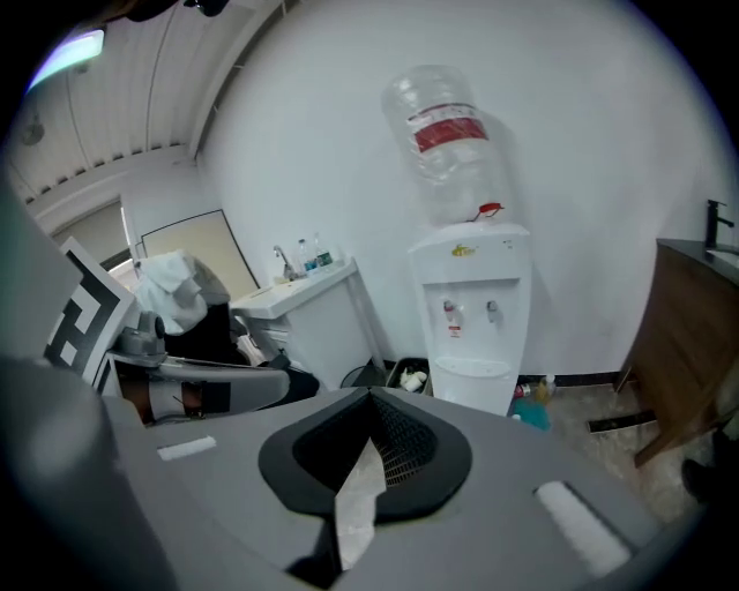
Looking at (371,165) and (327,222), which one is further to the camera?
(327,222)

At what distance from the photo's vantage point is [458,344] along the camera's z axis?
50.4 cm

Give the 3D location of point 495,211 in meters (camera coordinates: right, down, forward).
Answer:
(0.306, -0.211, 0.352)

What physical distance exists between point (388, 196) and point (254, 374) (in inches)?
28.20

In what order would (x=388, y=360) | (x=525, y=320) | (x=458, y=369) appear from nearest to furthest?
1. (x=525, y=320)
2. (x=458, y=369)
3. (x=388, y=360)

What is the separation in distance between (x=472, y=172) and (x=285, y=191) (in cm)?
100.5

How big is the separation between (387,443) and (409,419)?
0.110 feet

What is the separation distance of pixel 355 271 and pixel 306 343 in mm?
429

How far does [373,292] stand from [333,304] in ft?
0.71

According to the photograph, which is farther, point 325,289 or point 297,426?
point 325,289

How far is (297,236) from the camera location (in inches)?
39.59

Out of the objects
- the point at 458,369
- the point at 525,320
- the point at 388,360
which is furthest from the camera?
the point at 388,360

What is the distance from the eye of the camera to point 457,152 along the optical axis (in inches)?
11.78

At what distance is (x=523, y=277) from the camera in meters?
0.30

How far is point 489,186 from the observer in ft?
1.07

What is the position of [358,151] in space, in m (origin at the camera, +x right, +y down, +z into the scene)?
(-0.055, -0.604, 0.600)

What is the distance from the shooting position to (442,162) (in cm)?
32.7

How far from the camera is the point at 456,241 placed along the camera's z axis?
0.36 m

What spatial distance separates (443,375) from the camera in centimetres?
55.3

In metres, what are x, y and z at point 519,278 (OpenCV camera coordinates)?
(0.320, -0.040, 0.313)

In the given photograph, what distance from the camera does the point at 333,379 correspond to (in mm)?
795

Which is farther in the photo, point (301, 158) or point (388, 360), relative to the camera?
point (388, 360)

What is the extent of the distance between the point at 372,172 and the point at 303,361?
0.84 m
